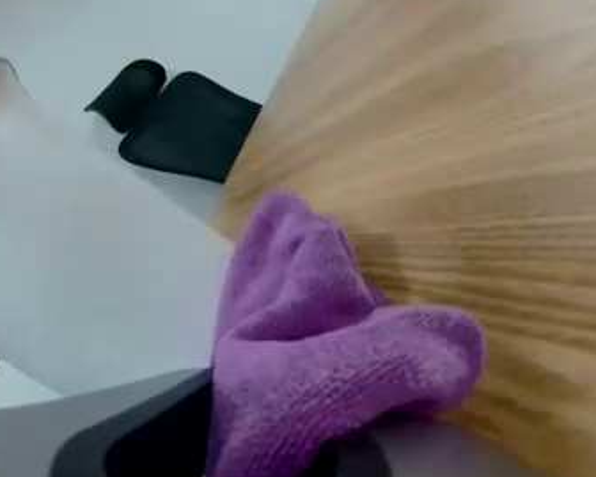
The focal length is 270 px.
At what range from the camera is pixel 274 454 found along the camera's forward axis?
0.066 meters

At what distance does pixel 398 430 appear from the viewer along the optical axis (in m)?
0.071

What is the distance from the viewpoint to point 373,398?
2.82 inches

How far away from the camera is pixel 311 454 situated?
6.7 centimetres

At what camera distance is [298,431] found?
0.068 m

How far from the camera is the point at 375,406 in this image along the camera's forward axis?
0.235 ft

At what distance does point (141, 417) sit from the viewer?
57 millimetres
